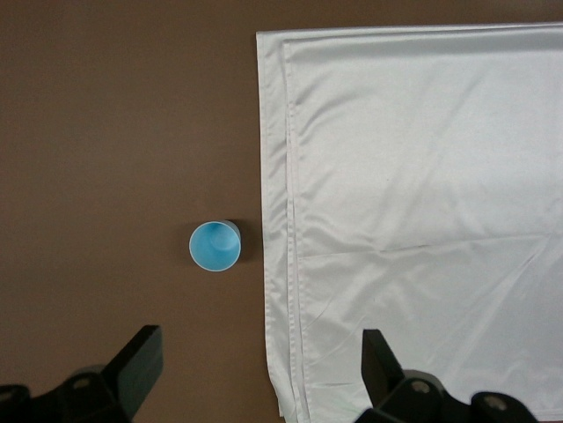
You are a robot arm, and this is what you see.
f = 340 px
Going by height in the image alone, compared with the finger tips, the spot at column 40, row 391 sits lower.
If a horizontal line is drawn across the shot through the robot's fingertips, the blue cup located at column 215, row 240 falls above it.
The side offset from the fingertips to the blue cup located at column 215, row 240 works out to 10.9 cm left.
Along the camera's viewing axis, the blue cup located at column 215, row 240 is 59.1 cm out.
